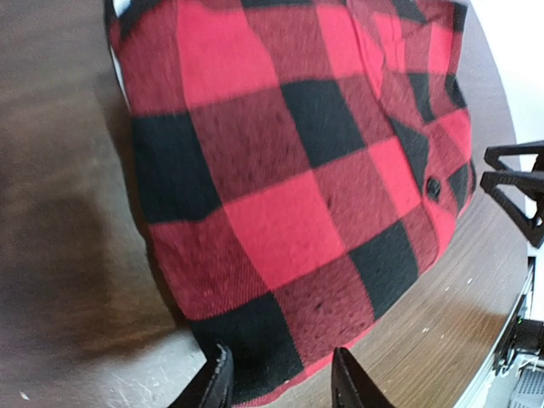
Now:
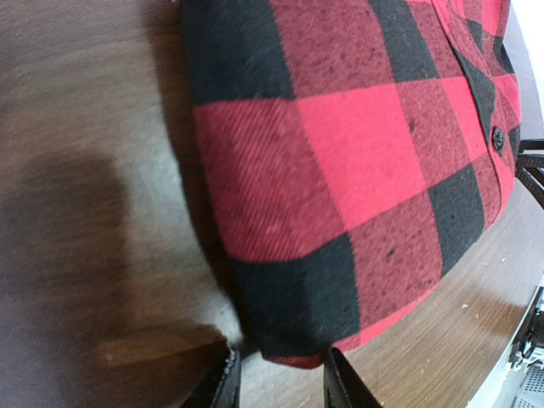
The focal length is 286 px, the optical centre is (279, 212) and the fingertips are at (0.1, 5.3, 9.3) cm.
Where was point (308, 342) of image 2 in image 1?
[260, 382]
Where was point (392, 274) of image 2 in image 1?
[323, 323]
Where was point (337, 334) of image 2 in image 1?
[283, 371]
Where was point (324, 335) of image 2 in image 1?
[271, 374]
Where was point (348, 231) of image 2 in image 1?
[271, 290]
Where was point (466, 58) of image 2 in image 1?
[397, 118]
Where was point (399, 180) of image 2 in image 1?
[316, 249]
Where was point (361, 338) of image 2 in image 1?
[307, 373]
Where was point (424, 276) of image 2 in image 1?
[356, 321]
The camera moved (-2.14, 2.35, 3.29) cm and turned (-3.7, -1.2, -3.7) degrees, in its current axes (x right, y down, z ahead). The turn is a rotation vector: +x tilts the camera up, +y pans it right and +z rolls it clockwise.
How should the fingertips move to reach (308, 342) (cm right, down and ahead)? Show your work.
Same point in image 1: (260, 382)
Lens distortion: too large to triangulate
Depth ≈ 8.2 cm
Right of the camera ≈ 0.9 cm
Down from the camera ≈ 4.0 cm
Offset = (right, down, depth) - fingertips = (0.9, 4.0, 8.2) - (0.1, 5.3, 9.3) = (0.8, -1.3, -1.1) cm
Is that point where the fingertips would close? maybe
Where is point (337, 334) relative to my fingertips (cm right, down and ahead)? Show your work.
Same point in image 1: (283, 371)
Lens distortion: too large to triangulate
Depth ≈ 8.4 cm
Right of the camera ≈ 1.9 cm
Down from the camera ≈ 3.9 cm
Offset = (right, down, depth) - fingertips = (1.9, 3.9, 8.4) - (0.1, 5.3, 9.3) = (1.8, -1.4, -0.9) cm
Is that point where the fingertips would close? maybe
